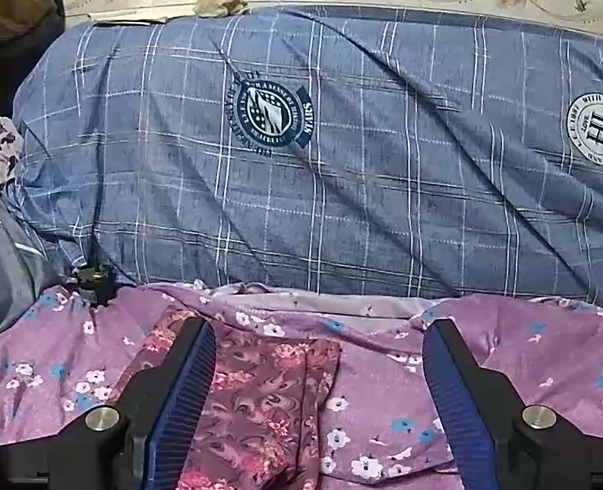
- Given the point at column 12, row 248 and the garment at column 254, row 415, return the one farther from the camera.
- The point at column 12, row 248, it's more distant.
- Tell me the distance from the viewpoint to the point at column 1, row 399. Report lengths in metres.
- About 0.429 metres from the camera.
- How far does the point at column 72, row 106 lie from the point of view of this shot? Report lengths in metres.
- The point at column 72, row 106 sits about 0.717 metres away.
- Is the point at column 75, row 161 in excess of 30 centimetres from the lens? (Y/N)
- Y.
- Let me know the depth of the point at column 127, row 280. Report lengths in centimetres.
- Looks like 72.9 centimetres.
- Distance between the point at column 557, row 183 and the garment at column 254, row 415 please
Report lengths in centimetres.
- ~53.1 centimetres
